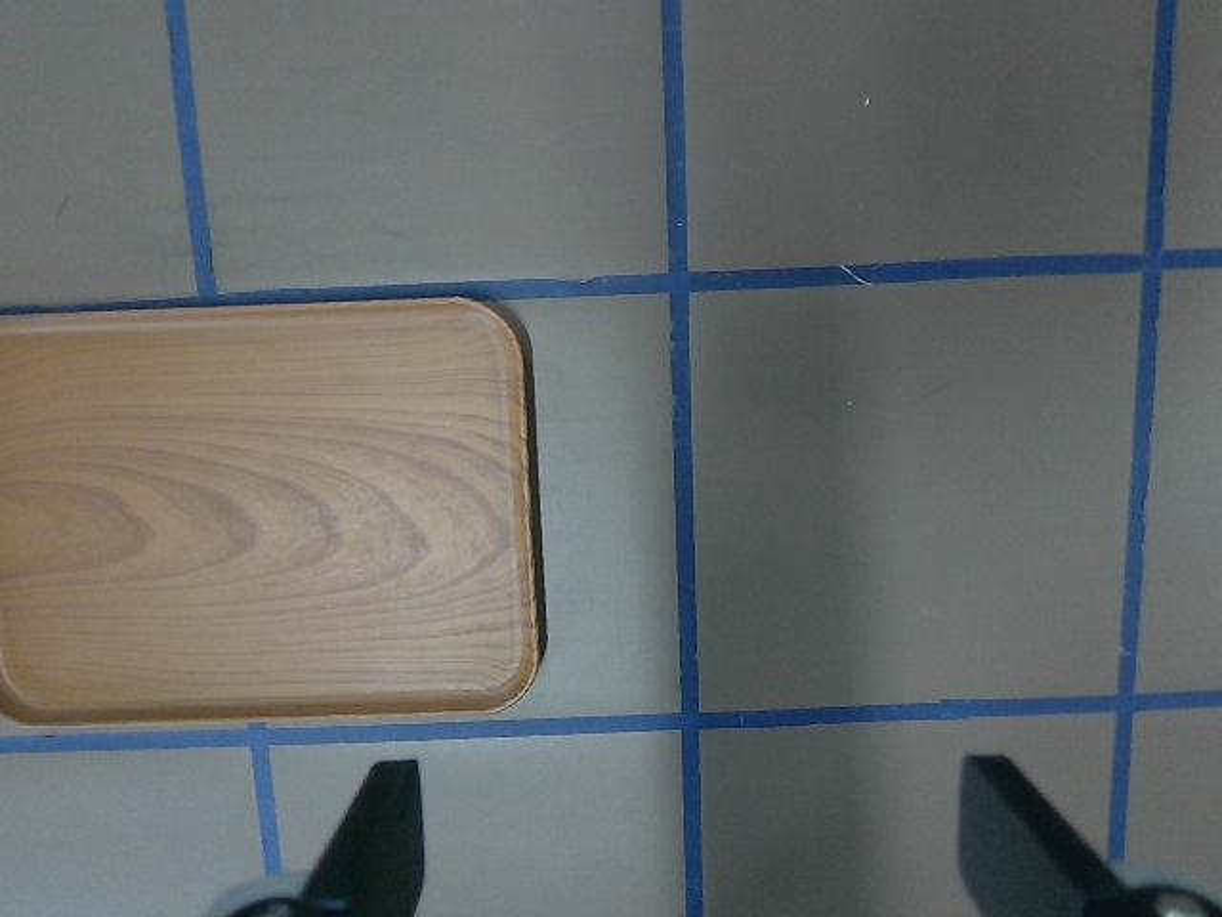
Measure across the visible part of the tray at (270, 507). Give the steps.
Actual size ~ 22.7 cm
Opposite edges: (259, 305), (271, 718)
Size in the image = sqrt((271 - 259)**2 + (718 - 305)**2) = 413 px
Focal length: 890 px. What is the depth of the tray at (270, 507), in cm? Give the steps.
Depth = focal length * actual size / size in the image = 890 * 22.7 / 413 = 48.9 cm
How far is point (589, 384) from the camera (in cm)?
46.5
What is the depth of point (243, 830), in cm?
50.8
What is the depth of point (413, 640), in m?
0.49
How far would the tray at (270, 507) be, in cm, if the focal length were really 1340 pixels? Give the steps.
Depth = focal length * actual size / size in the image = 1340 * 22.7 / 413 = 73.7 cm
